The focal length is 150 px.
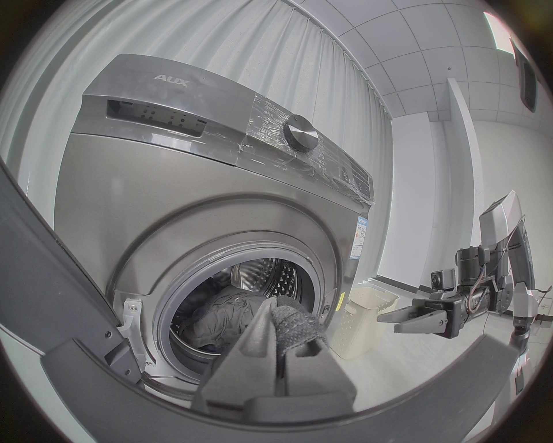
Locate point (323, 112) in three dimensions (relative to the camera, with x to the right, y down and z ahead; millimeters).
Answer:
(379, -863, 1011)

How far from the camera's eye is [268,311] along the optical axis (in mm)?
76

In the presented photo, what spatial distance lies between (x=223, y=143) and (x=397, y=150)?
2985mm

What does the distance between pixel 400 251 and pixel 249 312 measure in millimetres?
2442

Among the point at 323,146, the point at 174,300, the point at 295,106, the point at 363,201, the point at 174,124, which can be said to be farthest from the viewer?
the point at 295,106

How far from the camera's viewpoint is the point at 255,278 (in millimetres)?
511

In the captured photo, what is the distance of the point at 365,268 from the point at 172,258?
2.21m

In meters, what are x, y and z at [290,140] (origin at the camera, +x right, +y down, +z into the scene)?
(0.020, -0.112, 0.195)

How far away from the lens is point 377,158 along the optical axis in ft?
5.35

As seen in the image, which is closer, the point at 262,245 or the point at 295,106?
the point at 262,245

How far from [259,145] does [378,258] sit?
2.59 meters

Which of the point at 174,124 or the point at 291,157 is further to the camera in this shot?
the point at 291,157

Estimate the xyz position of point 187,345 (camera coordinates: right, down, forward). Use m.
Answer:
(-0.185, 0.260, 0.224)

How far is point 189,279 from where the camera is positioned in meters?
0.16

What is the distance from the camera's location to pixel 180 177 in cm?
14.0

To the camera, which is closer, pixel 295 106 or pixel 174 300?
pixel 174 300

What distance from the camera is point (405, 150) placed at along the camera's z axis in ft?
6.07

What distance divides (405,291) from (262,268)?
2.31 metres

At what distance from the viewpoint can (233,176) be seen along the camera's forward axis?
6.73 inches

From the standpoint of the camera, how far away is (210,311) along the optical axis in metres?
0.36

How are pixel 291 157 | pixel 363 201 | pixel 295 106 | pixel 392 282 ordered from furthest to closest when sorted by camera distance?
pixel 392 282, pixel 295 106, pixel 363 201, pixel 291 157

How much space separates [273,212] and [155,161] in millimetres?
163

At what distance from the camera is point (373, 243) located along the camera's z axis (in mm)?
1821
